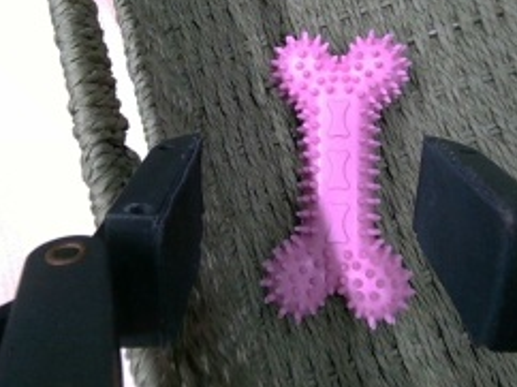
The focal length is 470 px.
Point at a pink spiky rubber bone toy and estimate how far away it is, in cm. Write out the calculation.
Location: (336, 257)
Endpoints: (338, 56), (338, 291)
Apparent span = 291 - 56 = 235 px
Actual span ≈ 9.4 cm
Distance from the camera = focal length * actual span / apparent span = 470 * 9.4 / 235 = 18.8 cm
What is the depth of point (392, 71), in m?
0.190
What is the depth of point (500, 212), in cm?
7.2
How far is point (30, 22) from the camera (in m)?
0.250
